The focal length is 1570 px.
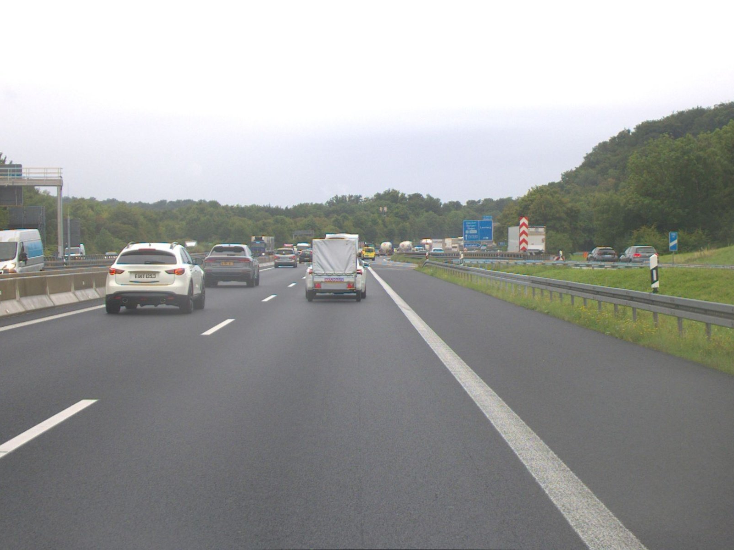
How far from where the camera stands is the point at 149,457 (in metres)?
11.5

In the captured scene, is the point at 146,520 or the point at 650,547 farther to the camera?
the point at 146,520

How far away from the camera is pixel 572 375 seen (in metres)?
18.9

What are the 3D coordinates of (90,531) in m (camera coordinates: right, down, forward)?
(-1.48, 1.37, 8.42)

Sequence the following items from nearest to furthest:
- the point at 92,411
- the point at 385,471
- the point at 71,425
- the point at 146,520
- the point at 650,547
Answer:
the point at 650,547 < the point at 146,520 < the point at 385,471 < the point at 71,425 < the point at 92,411

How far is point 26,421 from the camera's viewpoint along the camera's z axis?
13778 mm

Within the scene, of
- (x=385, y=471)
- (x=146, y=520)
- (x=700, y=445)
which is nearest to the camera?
(x=146, y=520)

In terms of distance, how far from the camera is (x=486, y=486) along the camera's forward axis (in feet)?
32.9

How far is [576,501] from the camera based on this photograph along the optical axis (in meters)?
9.45

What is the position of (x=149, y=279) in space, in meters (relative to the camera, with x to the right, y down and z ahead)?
(-4.81, 0.10, 34.78)

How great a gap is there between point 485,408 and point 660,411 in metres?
1.67

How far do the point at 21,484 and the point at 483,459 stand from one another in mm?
3308

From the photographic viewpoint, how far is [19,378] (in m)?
18.1

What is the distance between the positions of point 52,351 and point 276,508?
1401 cm

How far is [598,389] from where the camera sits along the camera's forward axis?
55.4 ft

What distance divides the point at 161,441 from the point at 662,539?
17.0 feet

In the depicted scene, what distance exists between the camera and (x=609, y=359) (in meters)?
21.4

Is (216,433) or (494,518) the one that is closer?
(494,518)

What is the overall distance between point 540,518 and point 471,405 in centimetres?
632

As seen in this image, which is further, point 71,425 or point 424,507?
point 71,425

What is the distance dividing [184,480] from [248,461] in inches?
33.8

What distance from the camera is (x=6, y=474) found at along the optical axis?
1055cm

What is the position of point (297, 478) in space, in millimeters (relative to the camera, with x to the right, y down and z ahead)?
(-461, 1351, 10511)
